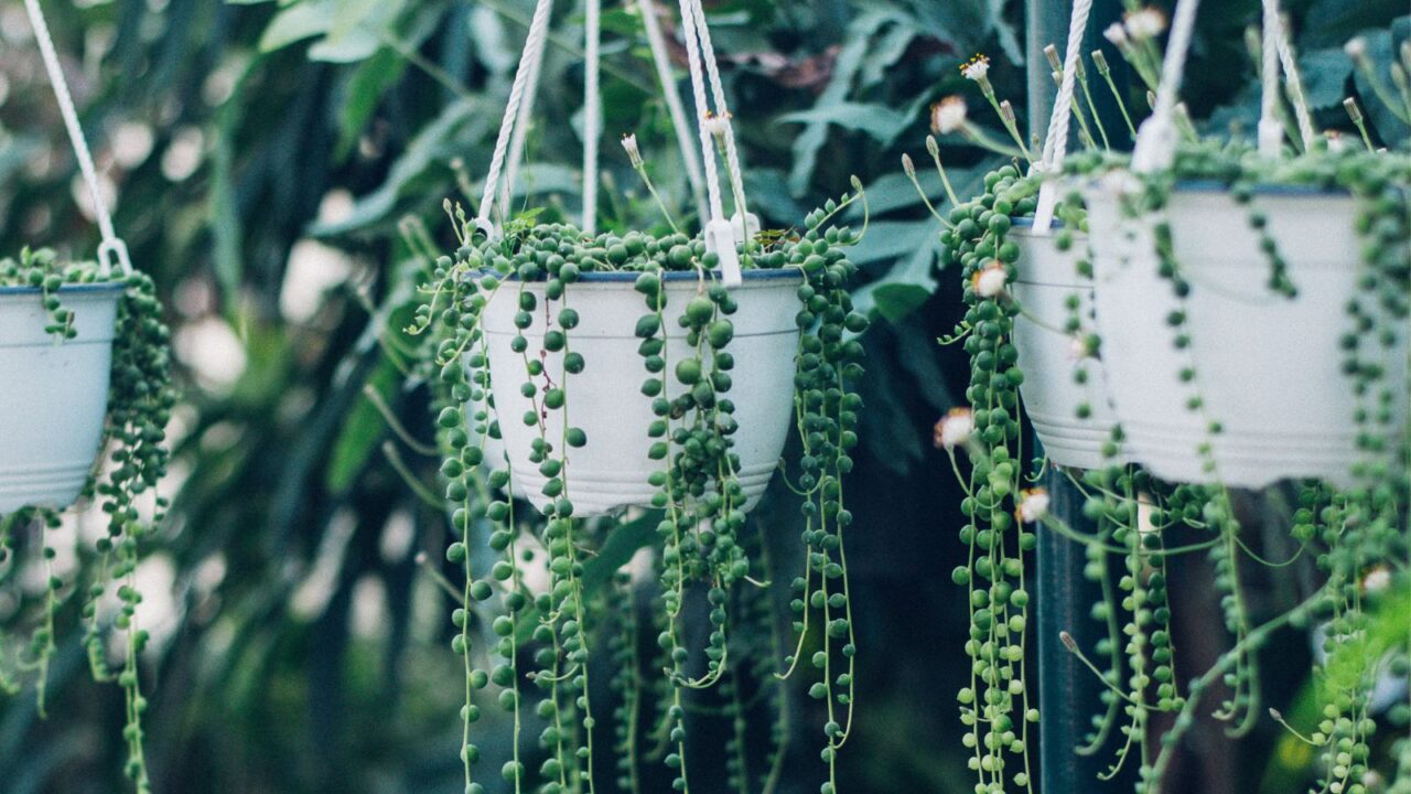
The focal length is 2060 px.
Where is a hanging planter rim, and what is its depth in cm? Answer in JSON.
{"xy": [664, 276], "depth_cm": 108.9}
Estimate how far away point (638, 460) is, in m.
1.12
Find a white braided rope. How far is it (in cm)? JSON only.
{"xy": [523, 126], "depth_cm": 127.8}
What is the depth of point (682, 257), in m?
1.09
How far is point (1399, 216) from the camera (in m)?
0.93
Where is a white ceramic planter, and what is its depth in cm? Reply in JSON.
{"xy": [624, 377], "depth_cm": 110.7}
